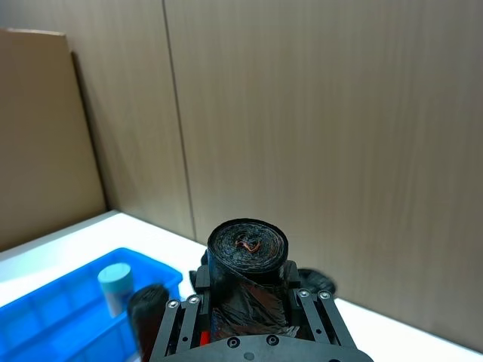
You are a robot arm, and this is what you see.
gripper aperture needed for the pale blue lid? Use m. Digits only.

0.047

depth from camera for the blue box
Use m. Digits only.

0.481

